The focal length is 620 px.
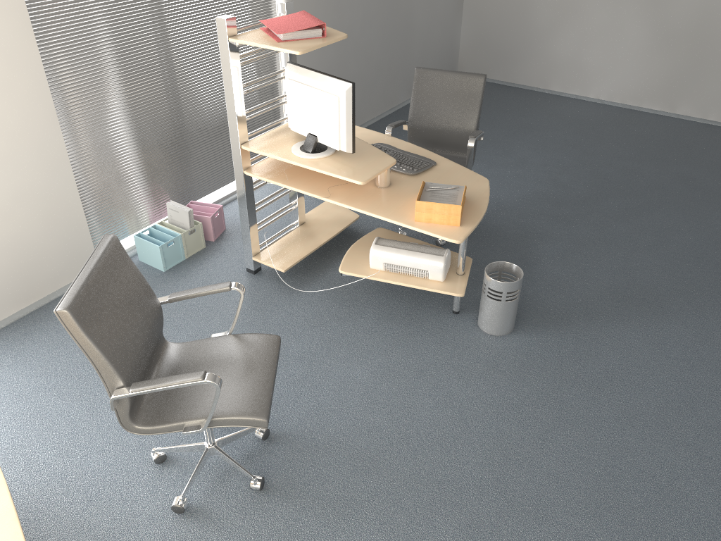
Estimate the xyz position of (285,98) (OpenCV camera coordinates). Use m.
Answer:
(-0.46, -1.04, 3.80)

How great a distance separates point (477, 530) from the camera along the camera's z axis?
2.52 metres

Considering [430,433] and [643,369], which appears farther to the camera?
[643,369]

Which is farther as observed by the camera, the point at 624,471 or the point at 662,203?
the point at 662,203

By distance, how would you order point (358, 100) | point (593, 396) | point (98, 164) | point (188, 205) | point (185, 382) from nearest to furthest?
point (185, 382)
point (593, 396)
point (98, 164)
point (188, 205)
point (358, 100)

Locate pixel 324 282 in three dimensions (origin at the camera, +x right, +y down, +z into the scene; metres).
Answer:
(-0.22, 0.08, 3.95)

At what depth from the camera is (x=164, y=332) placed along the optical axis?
139 inches

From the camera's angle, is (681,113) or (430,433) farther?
(681,113)

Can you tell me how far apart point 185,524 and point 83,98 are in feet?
8.16

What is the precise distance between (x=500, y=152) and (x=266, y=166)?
107 inches

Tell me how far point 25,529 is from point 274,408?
3.74ft

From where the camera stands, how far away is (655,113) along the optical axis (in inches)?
255

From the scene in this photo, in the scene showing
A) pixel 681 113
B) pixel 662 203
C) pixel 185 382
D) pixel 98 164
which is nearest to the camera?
pixel 185 382

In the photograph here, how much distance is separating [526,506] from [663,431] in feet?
2.76

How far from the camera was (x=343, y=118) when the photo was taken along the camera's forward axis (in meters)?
3.21

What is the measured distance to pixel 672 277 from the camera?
4.01m

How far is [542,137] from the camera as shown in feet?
19.5

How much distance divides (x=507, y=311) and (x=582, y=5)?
14.6 ft

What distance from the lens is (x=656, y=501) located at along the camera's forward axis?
8.64 ft

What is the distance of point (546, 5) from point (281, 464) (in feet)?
19.0

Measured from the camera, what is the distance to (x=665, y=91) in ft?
20.8

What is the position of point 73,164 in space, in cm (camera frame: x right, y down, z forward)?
(-171, -63, 373)

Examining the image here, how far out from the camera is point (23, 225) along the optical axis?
138 inches
